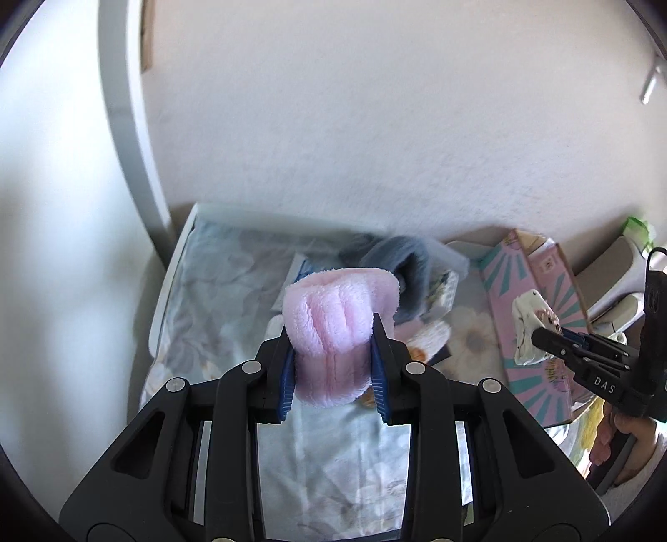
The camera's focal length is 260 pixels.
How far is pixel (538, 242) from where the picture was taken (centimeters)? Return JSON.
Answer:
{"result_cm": 39.3}
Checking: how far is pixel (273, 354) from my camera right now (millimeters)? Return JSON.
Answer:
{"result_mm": 91}
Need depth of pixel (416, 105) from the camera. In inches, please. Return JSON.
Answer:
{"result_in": 9.0}
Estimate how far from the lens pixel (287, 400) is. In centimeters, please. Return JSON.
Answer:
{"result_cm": 7.5}
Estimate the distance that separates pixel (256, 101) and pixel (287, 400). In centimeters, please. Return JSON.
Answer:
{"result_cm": 25.2}
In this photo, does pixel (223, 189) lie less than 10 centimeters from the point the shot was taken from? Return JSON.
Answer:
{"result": false}
